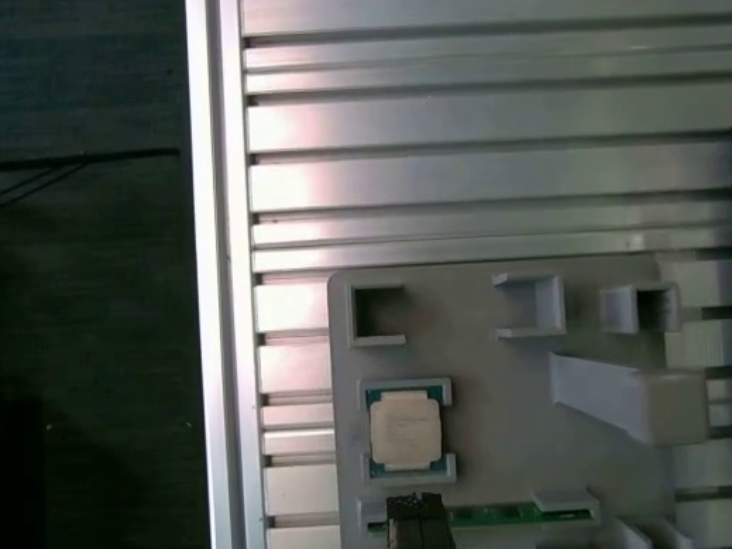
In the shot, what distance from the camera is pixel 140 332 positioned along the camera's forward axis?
121.8 cm

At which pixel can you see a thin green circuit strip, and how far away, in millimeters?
(505, 515), 335 millimeters

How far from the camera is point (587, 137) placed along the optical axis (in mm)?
376

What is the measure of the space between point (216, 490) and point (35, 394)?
105.5cm

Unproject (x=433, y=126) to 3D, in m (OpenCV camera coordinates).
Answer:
(0.045, -0.099, 0.378)

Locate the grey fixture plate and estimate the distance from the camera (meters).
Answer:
[498, 395], 0.357 meters

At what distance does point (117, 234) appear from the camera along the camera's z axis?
1241 mm

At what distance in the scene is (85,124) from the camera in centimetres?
126.7

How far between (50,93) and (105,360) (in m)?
0.608

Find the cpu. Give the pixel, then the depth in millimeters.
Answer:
[404, 431], 341 millimeters

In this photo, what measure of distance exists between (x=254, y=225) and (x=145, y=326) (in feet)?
3.098

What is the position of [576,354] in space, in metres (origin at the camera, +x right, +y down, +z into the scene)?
(0.137, 0.052, 0.358)

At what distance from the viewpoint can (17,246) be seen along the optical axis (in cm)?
124.7

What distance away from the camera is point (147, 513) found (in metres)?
1.179

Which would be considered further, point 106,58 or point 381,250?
point 106,58

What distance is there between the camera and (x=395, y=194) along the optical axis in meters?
0.375

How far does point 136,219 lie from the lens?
48.90 inches

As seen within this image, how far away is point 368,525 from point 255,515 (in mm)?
80
